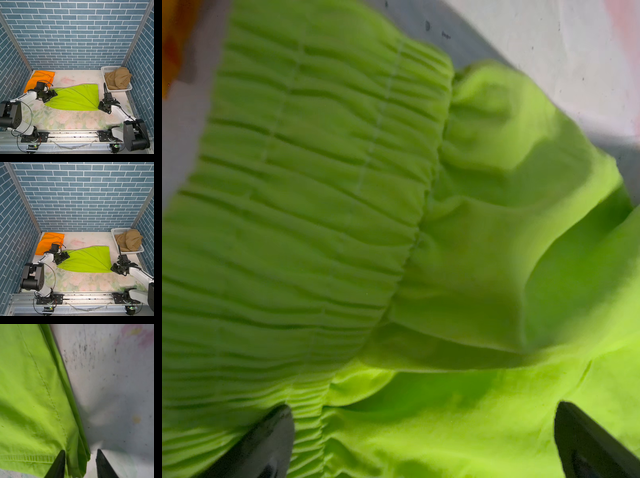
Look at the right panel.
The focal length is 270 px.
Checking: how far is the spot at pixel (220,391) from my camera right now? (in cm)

approximately 8.7 centimetres

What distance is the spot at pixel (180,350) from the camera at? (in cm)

approximately 8.5 centimetres

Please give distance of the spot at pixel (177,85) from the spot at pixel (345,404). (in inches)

approximately 4.6 inches

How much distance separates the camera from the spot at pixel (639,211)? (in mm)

approximately 175 millimetres

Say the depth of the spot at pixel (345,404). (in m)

approximately 0.112 metres

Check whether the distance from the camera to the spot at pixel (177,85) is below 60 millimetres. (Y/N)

N

